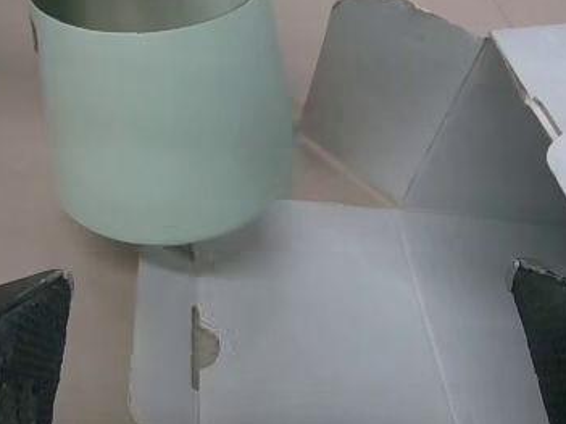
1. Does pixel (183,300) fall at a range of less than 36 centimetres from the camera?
yes
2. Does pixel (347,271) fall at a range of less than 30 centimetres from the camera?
yes
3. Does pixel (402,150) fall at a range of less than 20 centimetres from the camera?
no
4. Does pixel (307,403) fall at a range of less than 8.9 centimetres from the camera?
no
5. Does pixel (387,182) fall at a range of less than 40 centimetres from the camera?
yes
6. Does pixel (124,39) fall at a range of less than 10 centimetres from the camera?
no
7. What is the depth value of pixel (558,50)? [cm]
~20.0 centimetres
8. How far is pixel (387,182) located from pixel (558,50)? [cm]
~8.6 centimetres
